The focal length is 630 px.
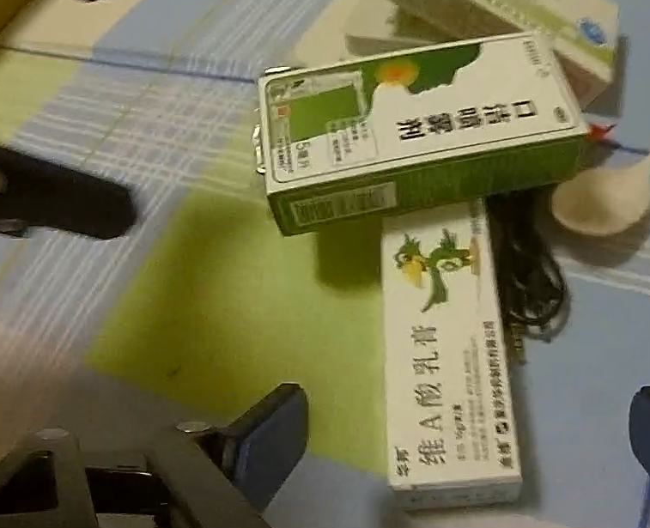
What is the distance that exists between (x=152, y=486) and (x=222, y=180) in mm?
231

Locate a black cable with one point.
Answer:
(531,284)

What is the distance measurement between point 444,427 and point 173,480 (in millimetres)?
123

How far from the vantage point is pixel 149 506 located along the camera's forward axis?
87 mm

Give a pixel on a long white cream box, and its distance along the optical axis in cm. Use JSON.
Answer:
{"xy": [453, 361], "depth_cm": 20.3}

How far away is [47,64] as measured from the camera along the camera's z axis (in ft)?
1.315

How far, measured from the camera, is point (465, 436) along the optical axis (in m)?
0.187

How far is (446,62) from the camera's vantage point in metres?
0.234

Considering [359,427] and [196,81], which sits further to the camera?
[196,81]

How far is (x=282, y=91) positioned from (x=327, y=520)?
156 millimetres

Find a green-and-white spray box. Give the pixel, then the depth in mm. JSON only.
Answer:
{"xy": [419, 138], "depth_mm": 219}

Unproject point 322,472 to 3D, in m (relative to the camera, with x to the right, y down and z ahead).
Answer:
(-0.003, 0.072, 0.217)

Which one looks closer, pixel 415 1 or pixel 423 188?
pixel 423 188

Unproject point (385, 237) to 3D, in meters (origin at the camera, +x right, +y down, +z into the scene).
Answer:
(0.022, -0.010, 0.237)

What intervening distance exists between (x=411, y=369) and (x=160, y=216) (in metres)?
0.154

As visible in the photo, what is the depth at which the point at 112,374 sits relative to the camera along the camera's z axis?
0.255 metres

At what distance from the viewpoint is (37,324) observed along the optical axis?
277 mm

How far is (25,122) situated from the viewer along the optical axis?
14.47 inches

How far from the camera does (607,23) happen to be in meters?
0.289

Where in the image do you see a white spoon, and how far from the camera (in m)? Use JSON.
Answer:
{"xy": [634, 172], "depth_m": 0.260}

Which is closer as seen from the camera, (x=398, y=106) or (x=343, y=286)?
(x=398, y=106)
